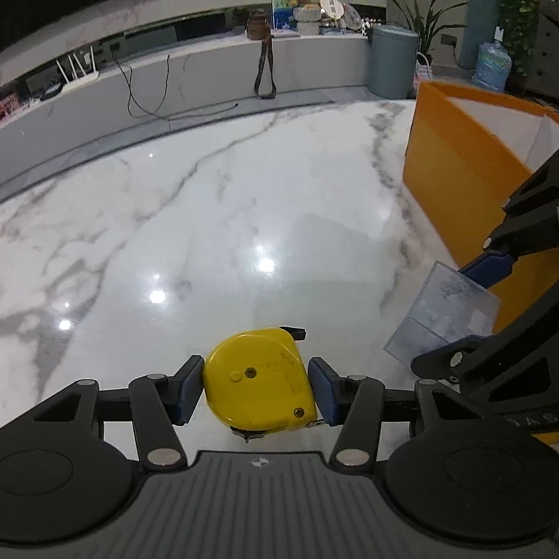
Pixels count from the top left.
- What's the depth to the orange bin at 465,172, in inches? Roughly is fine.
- About 8 inches
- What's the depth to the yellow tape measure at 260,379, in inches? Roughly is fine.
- About 5 inches
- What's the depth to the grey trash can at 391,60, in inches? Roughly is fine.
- About 48 inches
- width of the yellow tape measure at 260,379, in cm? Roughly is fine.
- About 5 centimetres
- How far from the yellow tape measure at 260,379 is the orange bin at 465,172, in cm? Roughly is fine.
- About 21 centimetres
